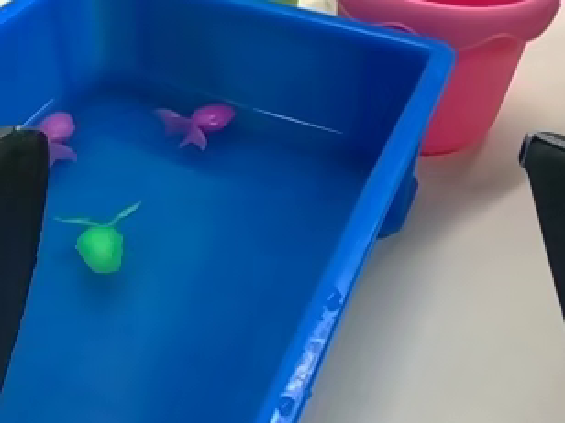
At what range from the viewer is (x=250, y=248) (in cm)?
30.4

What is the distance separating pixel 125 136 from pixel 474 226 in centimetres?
17.2

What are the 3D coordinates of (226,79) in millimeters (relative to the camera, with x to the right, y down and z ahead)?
(-28, -66, 354)

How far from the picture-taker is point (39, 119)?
1.128 ft

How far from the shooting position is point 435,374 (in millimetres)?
276

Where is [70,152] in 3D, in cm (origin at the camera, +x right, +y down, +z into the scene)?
(-10.0, -2.8, 33.6)

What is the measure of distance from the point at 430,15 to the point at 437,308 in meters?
0.124

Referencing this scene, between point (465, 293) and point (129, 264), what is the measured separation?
139 mm

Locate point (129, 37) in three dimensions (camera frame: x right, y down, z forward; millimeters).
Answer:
(-79, -90, 362)

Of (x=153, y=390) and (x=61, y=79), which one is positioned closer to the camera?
(x=153, y=390)

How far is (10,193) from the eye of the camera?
3.20 inches

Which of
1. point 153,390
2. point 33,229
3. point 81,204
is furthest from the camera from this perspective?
point 81,204

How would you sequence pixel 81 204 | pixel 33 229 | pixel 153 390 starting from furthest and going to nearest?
pixel 81 204 → pixel 153 390 → pixel 33 229

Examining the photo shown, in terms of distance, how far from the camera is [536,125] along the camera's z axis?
1.307ft

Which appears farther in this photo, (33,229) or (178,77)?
(178,77)

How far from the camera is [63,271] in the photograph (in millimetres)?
287

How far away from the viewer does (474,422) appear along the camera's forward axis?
0.864 feet

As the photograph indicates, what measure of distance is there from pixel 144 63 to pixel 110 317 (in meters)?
0.152

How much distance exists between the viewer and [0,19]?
0.990 ft

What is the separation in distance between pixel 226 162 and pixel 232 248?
0.185 ft

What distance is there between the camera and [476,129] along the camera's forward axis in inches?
14.40

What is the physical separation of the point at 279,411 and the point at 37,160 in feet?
0.351

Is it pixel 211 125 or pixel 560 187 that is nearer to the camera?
pixel 560 187
